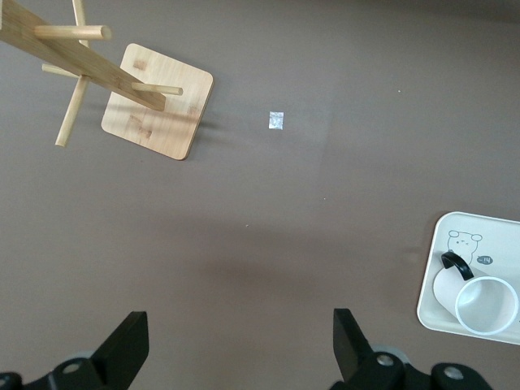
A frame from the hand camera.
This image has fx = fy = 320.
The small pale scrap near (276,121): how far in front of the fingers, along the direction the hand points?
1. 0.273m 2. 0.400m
2
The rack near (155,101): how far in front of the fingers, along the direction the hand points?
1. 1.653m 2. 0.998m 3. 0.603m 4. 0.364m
4
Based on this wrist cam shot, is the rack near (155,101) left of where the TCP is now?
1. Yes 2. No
1
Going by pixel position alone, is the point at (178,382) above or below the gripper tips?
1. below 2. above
1
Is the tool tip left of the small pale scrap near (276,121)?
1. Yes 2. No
1
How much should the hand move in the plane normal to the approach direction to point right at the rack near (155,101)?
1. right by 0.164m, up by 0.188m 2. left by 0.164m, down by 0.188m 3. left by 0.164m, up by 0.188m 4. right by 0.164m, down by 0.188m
3
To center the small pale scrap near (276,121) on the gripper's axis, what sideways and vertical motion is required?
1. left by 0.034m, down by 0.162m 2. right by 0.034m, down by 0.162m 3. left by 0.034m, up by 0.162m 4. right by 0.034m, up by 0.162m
4
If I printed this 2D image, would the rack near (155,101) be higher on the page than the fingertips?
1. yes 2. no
1
